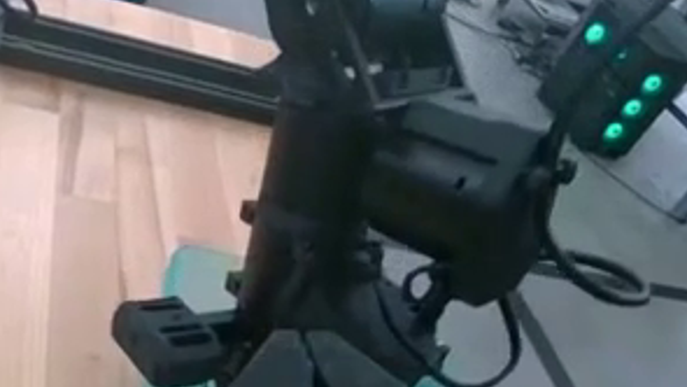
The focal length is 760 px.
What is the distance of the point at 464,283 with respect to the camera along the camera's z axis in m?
0.328

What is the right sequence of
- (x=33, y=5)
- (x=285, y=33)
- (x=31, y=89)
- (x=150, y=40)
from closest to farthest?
(x=285, y=33)
(x=31, y=89)
(x=33, y=5)
(x=150, y=40)

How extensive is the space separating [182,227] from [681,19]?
3688 mm

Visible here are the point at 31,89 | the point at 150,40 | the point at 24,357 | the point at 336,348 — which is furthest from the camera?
the point at 150,40

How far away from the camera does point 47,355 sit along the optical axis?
1.401ft

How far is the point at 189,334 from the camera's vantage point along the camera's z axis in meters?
0.340

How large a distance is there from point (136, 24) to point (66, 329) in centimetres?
45.4

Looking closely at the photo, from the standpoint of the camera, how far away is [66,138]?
60.0cm

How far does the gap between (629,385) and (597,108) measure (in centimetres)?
174.3

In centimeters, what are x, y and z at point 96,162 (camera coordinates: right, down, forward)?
(-20.2, -2.6, 59.6)

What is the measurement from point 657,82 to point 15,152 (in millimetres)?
3565

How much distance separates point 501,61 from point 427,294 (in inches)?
156.39

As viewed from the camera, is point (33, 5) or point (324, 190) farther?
point (33, 5)

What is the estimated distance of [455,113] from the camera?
0.325 m

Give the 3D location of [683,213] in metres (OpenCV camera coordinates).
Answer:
(1.438, 0.096, 3.528)

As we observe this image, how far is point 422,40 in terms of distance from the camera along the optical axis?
1.133 feet

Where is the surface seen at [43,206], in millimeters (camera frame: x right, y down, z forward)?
(-220, 8, 526)

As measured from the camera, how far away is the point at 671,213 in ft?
11.657

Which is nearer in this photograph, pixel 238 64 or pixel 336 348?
pixel 336 348

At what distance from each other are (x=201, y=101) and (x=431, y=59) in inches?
16.42

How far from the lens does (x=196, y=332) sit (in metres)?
0.343

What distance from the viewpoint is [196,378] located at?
33.7cm

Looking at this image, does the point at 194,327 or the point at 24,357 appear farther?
the point at 24,357
